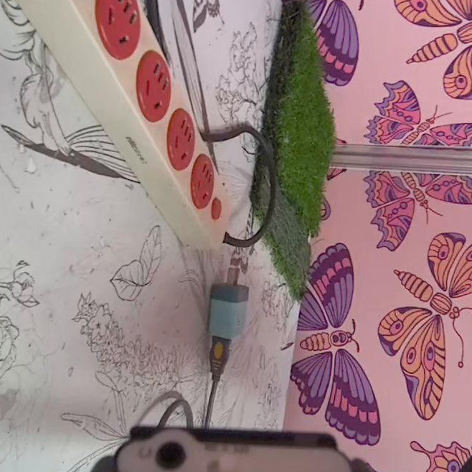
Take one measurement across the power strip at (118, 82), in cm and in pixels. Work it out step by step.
True size ~ 4.8 cm
Endpoints: (87, 104), (160, 54)
Size in the image = sqrt((160 - 87)**2 + (104 - 54)**2) = 88 px
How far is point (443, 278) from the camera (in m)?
0.842
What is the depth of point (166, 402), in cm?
38.5
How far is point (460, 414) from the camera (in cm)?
76.0
